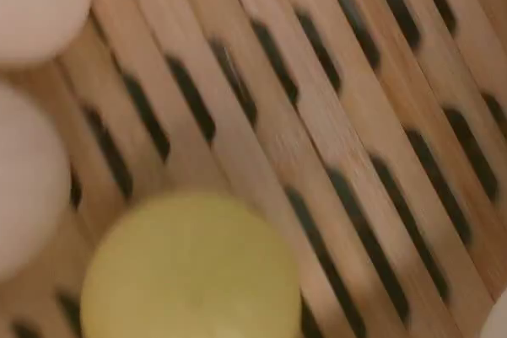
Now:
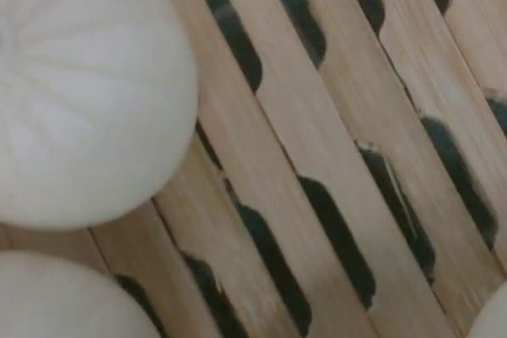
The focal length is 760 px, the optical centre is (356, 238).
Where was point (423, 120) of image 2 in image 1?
[251, 19]
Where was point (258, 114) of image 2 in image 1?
[135, 8]
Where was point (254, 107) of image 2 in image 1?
[132, 3]
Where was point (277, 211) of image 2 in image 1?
[148, 76]
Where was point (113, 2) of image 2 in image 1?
out of view
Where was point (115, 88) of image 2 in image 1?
out of view
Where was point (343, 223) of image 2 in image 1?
[194, 86]
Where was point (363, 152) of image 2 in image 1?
[209, 40]
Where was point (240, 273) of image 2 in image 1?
[120, 116]
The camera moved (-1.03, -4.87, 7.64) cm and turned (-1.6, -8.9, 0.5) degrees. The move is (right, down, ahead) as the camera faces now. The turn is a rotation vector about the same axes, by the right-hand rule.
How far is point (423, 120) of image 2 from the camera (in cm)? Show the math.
Match in image 1: (251, 19)
Lens distortion: small
With the camera's turn undone = (251, 19) rotated by (1.6, 8.9, -0.5) degrees = (367, -2)
Parallax in y = -2 - 120 = -122 px
Pixels from centre = -2 - 238 = -240 px
Depth = (focal length * move down - pixels from centre * move ahead) / parallax = (760 * (-4.87) - (-240) * 7.64) / (-122) = (-3701.2 - (-1833.6)) / (-122) = -1867.6 / (-122) = 15.3 cm
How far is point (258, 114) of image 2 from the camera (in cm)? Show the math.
Match in image 1: (135, 8)
Lens distortion: small
With the camera's turn undone = (135, 8) rotated by (1.6, 8.9, -0.5) degrees = (255, -6)
Parallax in y = -6 - 114 = -120 px
Pixels from centre = -6 - 238 = -244 px
Depth = (focal length * move down - pixels from centre * move ahead) / parallax = (760 * (-4.87) - (-244) * 7.64) / (-120) = (-3701.2 - (-1864.16)) / (-120) = -1837.04 / (-120) = 15.3 cm
